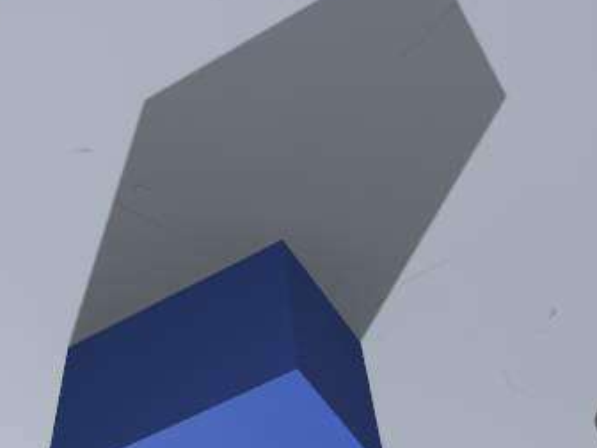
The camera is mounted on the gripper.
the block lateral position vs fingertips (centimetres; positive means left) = +0.5
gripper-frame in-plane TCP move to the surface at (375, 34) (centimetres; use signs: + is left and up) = (-1.4, +5.3)
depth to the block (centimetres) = 10.7
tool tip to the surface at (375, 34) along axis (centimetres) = 0.9
